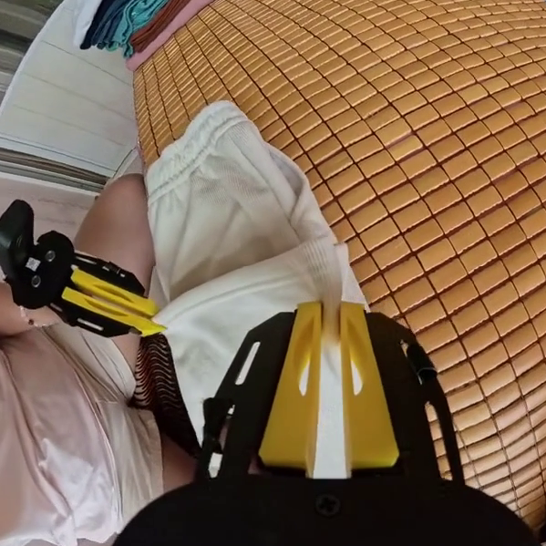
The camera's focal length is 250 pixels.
What's the distance from my viewpoint to pixel column 332, row 76 in m? -> Estimated at 0.283 m.
Could you work out the distance between pixel column 521, row 118 and pixel column 332, row 76 in m? -> Straight line: 0.245 m.
How far into the scene is pixel column 508, row 226, counting from the camera in m? -> It's about 0.181 m away.
What depth would a depth sensor at the camera report for pixel column 468, row 462 in m? -> It's roughly 0.168 m from the lens.
Guess how far pixel column 357, row 119 is from the lens. (in m) -> The depth is 0.262 m.
